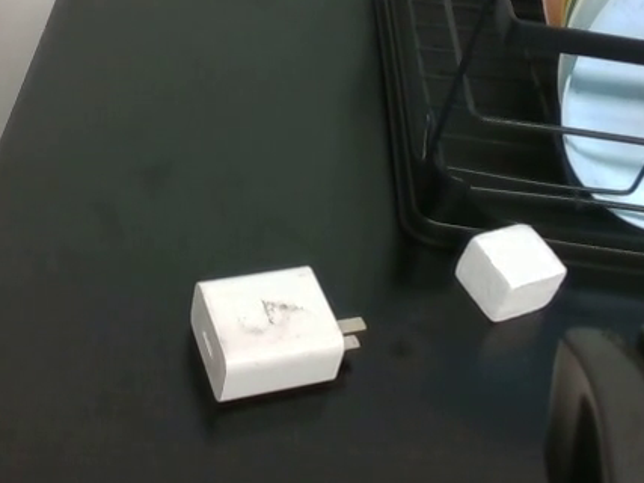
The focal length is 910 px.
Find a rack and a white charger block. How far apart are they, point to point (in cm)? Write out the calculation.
Rack: at (468, 46), depth ~ 46.2 cm
White charger block: at (512, 273), depth ~ 43.3 cm
Gap in the image plane ~ 11.3 cm
Depth gap = 46.2 - 43.3 = 2.9 cm
Distance = sqrt(gap in the image plane**2 + depth gap**2) = sqrt(11.3**2 + 2.9**2) = 11.7 cm
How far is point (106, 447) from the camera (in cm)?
35.1
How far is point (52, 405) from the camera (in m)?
0.361
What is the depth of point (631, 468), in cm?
7.9
